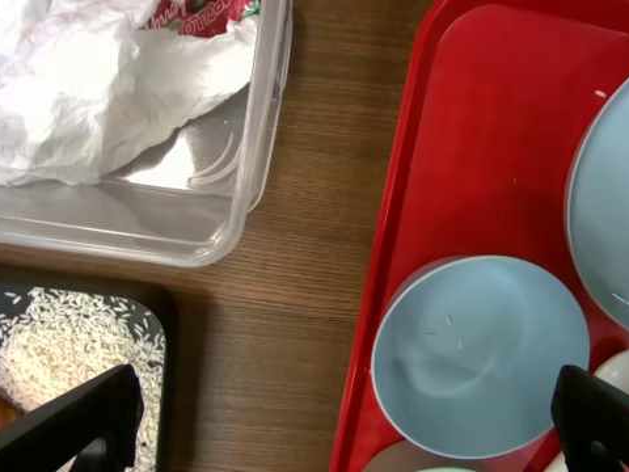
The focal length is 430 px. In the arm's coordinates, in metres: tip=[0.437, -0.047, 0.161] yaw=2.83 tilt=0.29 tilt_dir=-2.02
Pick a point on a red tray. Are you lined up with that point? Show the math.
Red tray: pixel (516, 60)
Where the gripper would land: (338, 244)
Gap right in the picture ≈ 0.102 m
Gap up in the picture ≈ 0.107 m
Picture right, in the arm's axes = (cos(yaw), sin(yaw)) = (cos(2.83), sin(2.83)) = (-0.952, 0.307)
Picture up, in the arm's axes = (-sin(yaw), cos(yaw)) = (-0.307, -0.952)
Move = gap right · picture right + gap up · picture up = 0.102 · (-0.952, 0.307) + 0.107 · (-0.307, -0.952) = (-0.130, -0.071) m
New position = tip + move = (0.437, -0.047) + (-0.130, -0.071) = (0.307, -0.118) m
Distance to move = √((-0.130)² + (-0.071)²) = 0.148 m
Lined up (within 0.02 m)? 0.148 ≥ 0.02, so no
